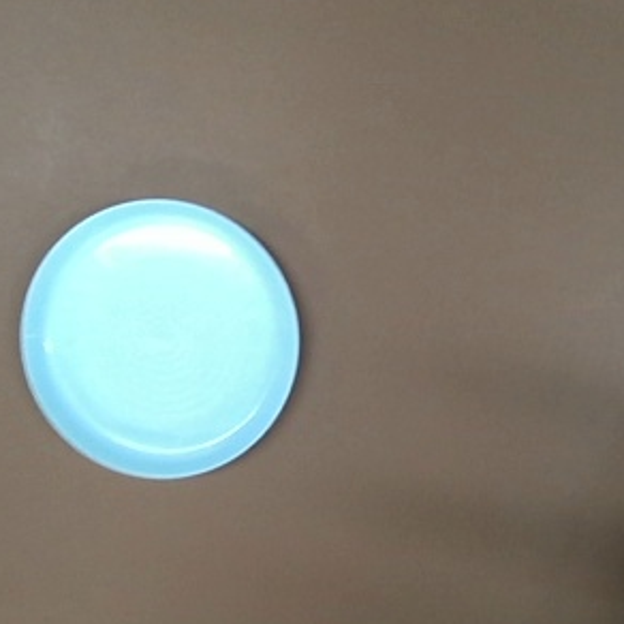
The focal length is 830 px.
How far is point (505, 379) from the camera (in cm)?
56.1
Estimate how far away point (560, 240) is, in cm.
54.4
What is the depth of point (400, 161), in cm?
54.1
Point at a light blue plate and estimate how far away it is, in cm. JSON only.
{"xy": [161, 330], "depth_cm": 56.1}
